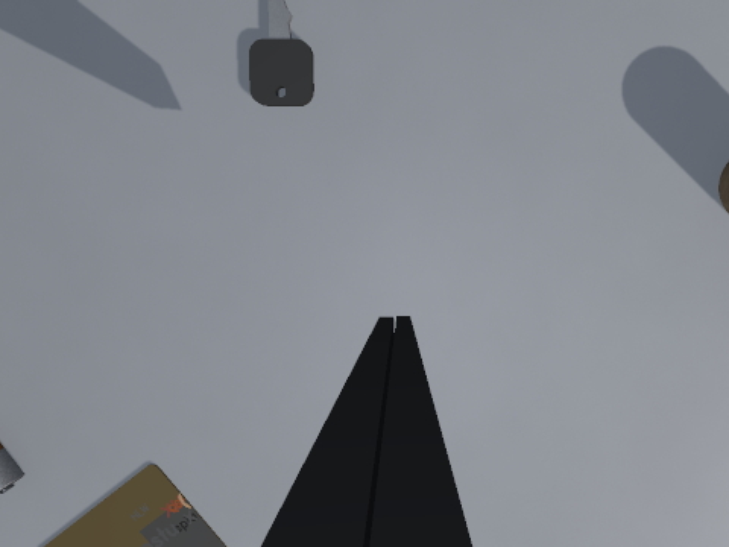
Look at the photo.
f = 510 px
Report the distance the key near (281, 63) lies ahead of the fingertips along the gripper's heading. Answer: 81 mm.
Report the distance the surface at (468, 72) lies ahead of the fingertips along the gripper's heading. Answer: 78 mm.
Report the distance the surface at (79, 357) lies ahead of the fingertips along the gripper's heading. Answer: 48 mm.
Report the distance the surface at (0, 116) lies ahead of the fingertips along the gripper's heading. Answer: 85 mm.
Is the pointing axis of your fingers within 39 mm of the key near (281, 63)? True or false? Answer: False.
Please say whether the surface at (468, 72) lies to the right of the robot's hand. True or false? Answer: True.
